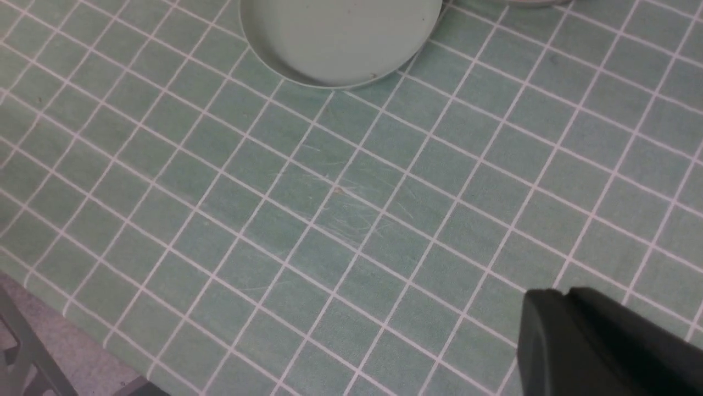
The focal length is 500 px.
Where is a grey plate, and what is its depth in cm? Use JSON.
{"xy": [333, 43], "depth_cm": 46.7}
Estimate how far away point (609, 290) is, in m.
0.382
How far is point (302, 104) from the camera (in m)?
0.461
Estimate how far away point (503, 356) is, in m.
0.380
